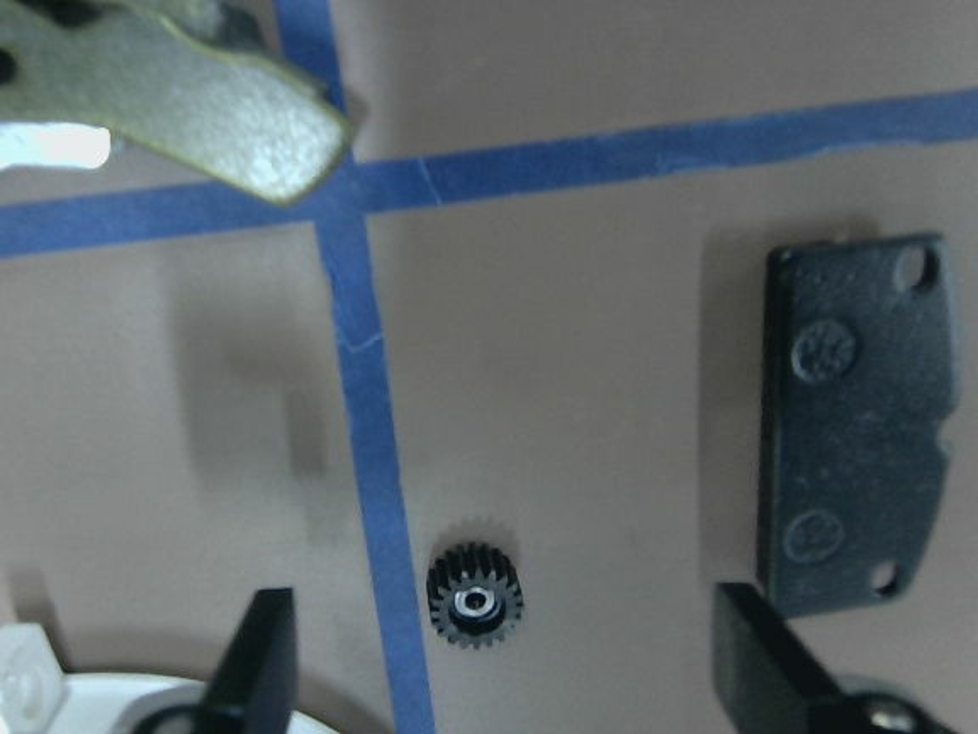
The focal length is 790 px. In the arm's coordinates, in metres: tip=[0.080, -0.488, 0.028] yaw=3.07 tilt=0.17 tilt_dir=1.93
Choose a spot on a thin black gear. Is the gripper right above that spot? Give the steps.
Thin black gear: at (474, 588)
Going straight down, the gripper lands at: (486, 552)
Gap right in the image: about -0.004 m
Gap up in the image: about -0.006 m
Image right, in the arm's axes = (cos(yaw), sin(yaw)) = (cos(3.07), sin(3.07)) = (-0.997, 0.072)
Image up, in the arm's axes = (-sin(yaw), cos(yaw)) = (-0.072, -0.997)
Move = gap right * image right + gap up * image up = -0.004 * (-0.997, 0.072) + (-0.006) * (-0.072, -0.997) = (0.004, 0.006) m
Target = tip + move = (0.080, -0.488) + (0.004, 0.006) = (0.084, -0.482) m
Distance to move = sqrt(0.004^2 + 0.006^2) = 0.007 m
Lined up (within 0.02 m)? 0.007 < 0.02, so yes
